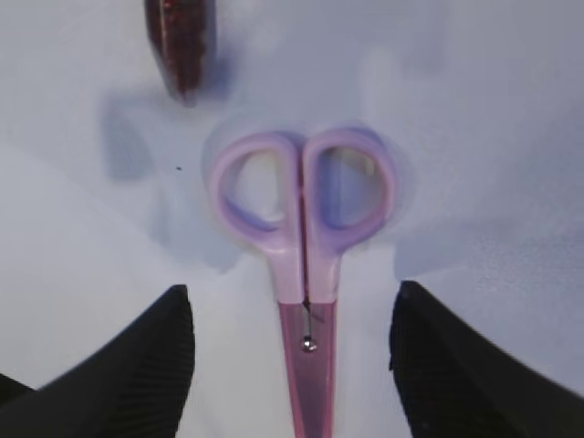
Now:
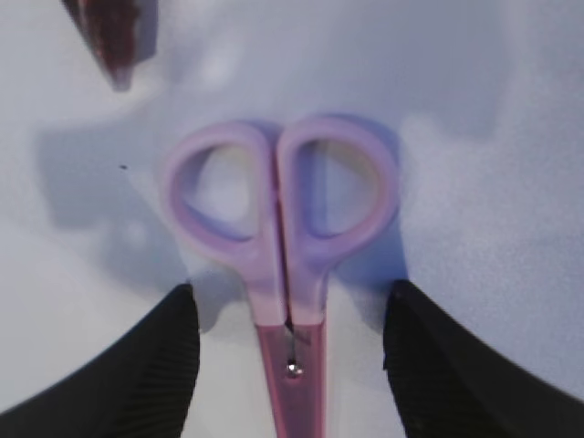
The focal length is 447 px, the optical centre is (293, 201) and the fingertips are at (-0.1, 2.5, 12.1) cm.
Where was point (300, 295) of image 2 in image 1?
[317, 277]
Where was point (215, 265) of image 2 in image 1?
[247, 252]
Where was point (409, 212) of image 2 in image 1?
[408, 210]
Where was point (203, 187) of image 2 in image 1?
[241, 186]
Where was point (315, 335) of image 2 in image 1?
[328, 313]
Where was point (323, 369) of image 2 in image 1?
[334, 345]
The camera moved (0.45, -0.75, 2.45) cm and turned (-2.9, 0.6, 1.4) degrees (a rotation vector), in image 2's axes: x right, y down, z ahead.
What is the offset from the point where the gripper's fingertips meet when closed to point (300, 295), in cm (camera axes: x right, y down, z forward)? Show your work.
Match in image 1: (317, 277)
Lens distortion: small
Corrected for the turn = (317, 277) rotated by (2.9, -0.6, -1.4) degrees = (314, 253)
Shift in y = 253 − 295 = -42 px
Pixels from centre = 253 − 201 = 52 px
Depth = (focal length × move down − pixels from centre × move ahead) / shift = (447 × (-0.75) − 52 × 2.45) / (-42) = (-335.25 − 127.4) / (-42) = -462.65 / (-42) = 11.0 cm
Right of the camera = (x − centre x) × depth / focal length = (300 − 293) × 11.0 / 447 = 0.2 cm
Down from the camera = (y − centre y) × depth / focal length = (295 − 201) × 11.0 / 447 = 2.3 cm
Offset = (right, down, depth) − fingertips = (0.2, 2.3, 11.0) − (-0.1, 2.5, 12.1) = (0.3, -0.2, -1.1) cm
Between the fingers? yes
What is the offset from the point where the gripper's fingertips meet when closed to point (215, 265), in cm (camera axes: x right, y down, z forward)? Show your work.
Match in image 1: (247, 252)
Lens distortion: small
Corrected for the turn = (247, 252) rotated by (2.9, -0.6, -1.4) degrees = (243, 230)
Shift in y = 230 − 265 = -35 px
Pixels from centre = 230 − 201 = 29 px
Depth = (focal length × move down − pixels from centre × move ahead) / shift = (447 × (-0.75) − 29 × 2.45) / (-35) = (-335.25 − 71.05) / (-35) = -406.3 / (-35) = 11.6 cm
Right of the camera = (x − centre x) × depth / focal length = (215 − 293) × 11.6 / 447 = -2.0 cm
Down from the camera = (y − centre y) × depth / focal length = (265 − 201) × 11.6 / 447 = 1.7 cm
Offset = (right, down, depth) − fingertips = (-2.0, 1.7, 11.6) − (-0.1, 2.5, 12.1) = (-1.9, -0.8, -0.5) cm
Between the fingers? yes
